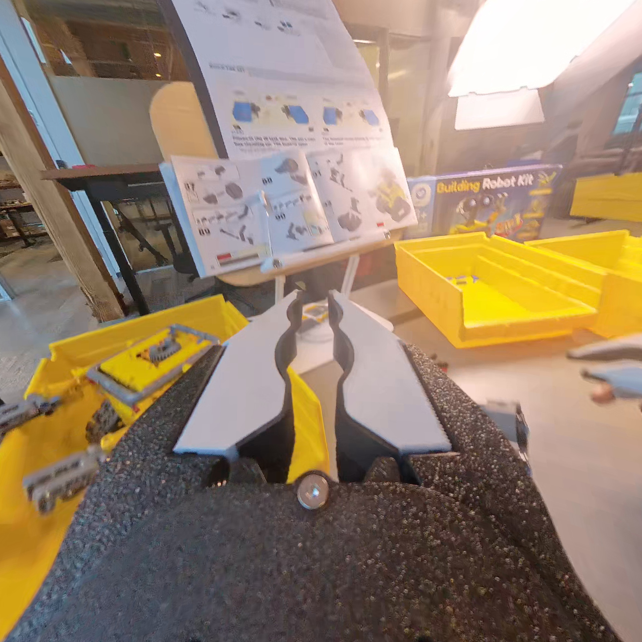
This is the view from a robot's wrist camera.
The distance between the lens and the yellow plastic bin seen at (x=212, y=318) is 0.419m.
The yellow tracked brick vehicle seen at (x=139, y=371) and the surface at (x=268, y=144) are 0.309m apart.
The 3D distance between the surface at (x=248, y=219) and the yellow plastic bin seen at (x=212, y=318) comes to 0.169m.
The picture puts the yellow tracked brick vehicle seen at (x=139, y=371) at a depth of 0.238m.
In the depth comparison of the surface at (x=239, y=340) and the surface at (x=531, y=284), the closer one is the surface at (x=239, y=340).
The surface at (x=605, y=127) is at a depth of 1.276m.
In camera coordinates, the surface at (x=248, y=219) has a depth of 0.332m.
